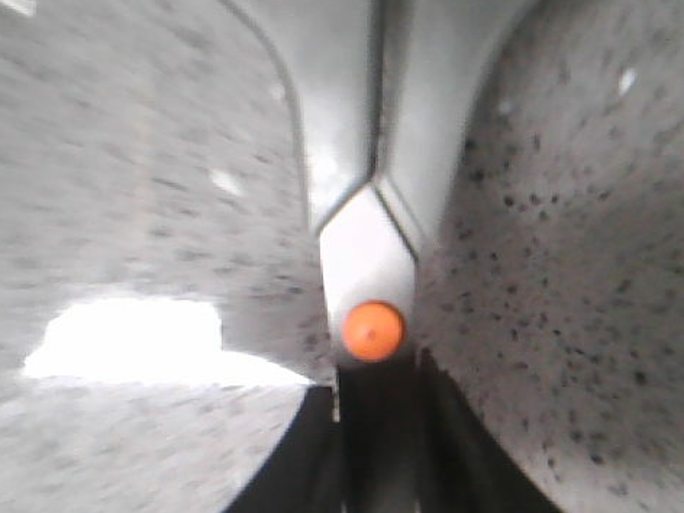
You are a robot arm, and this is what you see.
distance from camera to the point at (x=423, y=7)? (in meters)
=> Around 0.085 m.
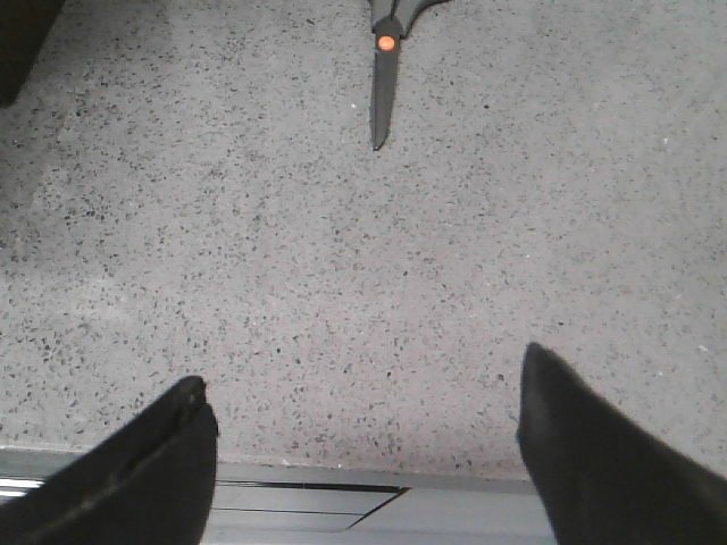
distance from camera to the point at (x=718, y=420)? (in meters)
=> Around 0.265 m.
